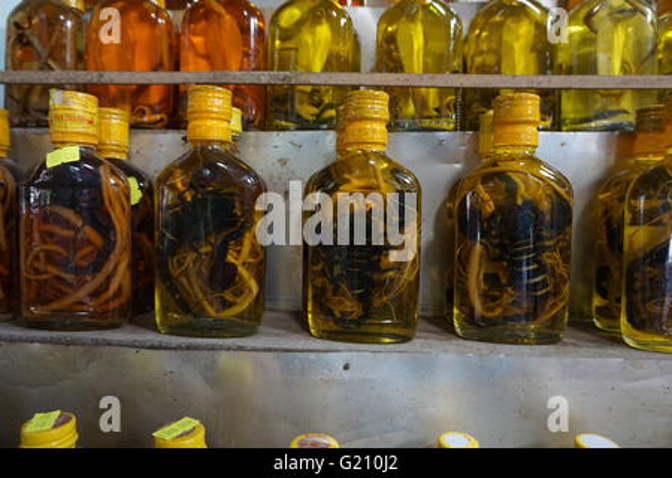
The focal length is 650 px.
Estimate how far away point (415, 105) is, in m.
0.583
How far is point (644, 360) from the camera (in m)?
0.462
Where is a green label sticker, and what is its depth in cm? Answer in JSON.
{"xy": [176, 427], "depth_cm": 39.6}
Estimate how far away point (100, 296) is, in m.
0.497
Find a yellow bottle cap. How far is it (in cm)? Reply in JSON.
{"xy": [366, 118], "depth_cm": 48.4}
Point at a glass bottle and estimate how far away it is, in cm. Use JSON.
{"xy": [360, 236], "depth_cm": 48.6}
